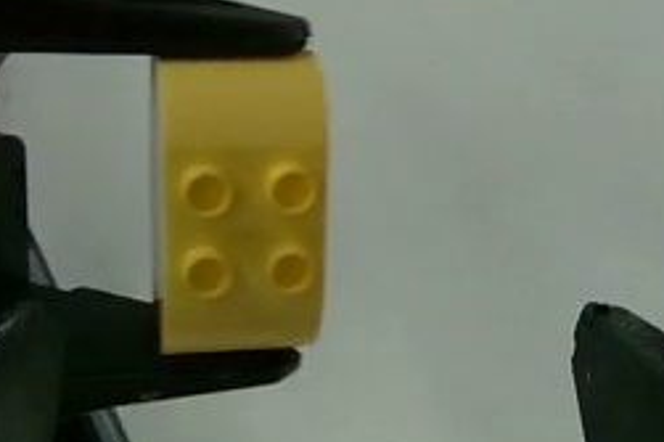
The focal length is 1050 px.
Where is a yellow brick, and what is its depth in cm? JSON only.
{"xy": [244, 123], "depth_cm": 19.6}
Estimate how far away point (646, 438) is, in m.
0.114
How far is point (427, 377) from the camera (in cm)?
44.1
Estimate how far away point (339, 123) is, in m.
0.520
